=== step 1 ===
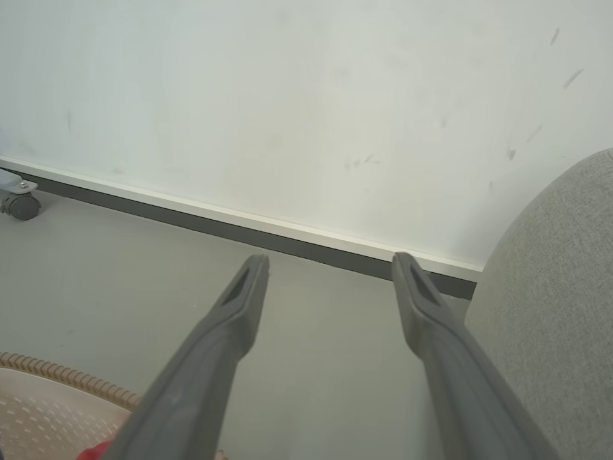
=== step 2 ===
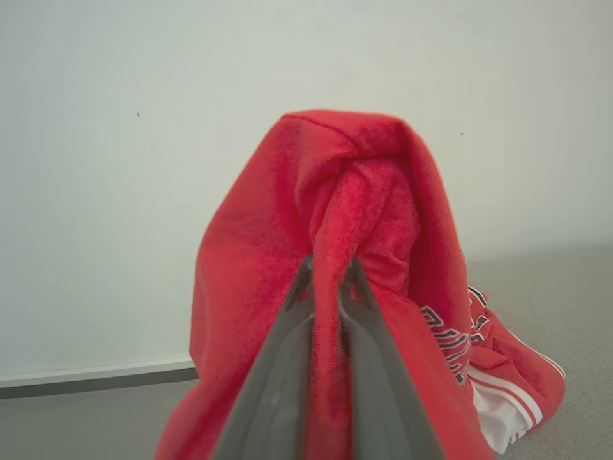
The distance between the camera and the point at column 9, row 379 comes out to 74.7 cm.
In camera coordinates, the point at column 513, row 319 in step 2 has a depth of 33.9 cm.
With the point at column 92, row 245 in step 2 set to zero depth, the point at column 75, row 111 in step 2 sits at -9.0 cm.
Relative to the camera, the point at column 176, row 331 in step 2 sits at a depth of 70.8 cm.
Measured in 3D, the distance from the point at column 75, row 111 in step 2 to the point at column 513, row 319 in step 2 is 71.6 cm.
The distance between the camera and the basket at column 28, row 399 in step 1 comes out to 28.0 cm.
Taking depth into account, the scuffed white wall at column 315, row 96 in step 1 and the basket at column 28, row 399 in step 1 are 45.5 cm apart.
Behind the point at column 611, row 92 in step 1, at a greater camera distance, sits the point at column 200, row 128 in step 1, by 23.7 cm.
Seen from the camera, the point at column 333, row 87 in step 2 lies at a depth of 51.9 cm.
